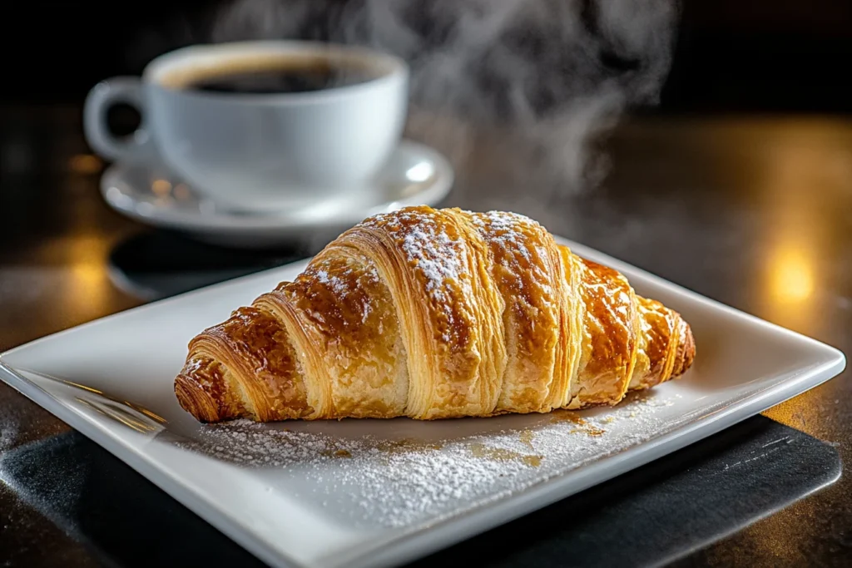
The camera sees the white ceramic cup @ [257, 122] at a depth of 57.9 cm.
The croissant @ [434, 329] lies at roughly 43.9 cm from the camera.
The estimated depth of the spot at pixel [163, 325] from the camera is 48.4 cm.
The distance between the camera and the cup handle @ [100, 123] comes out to 64.4 cm.
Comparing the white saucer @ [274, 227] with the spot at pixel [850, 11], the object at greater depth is the spot at pixel [850, 11].
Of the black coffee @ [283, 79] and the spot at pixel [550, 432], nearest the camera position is the spot at pixel [550, 432].
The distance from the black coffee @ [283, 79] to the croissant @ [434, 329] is 21.7 cm.
